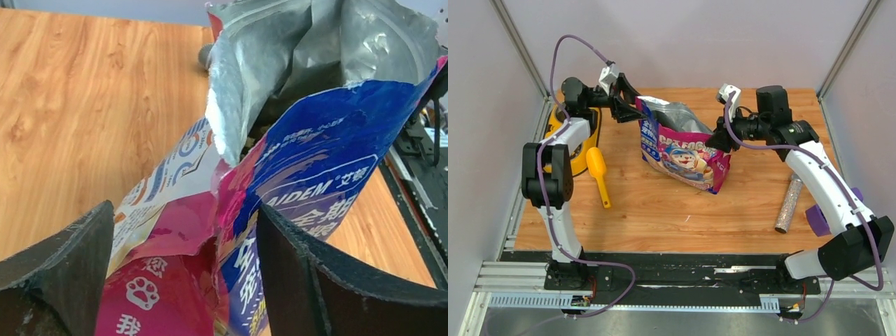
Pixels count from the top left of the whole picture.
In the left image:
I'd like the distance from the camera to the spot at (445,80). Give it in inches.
~23.3 inches
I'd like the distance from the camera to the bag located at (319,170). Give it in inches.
~6.5 inches
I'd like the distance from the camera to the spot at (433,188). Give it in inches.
~22.9 inches
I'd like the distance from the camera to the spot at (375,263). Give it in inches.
~18.6 inches
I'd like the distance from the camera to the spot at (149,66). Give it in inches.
~25.8 inches
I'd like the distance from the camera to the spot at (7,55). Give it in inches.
~23.7 inches
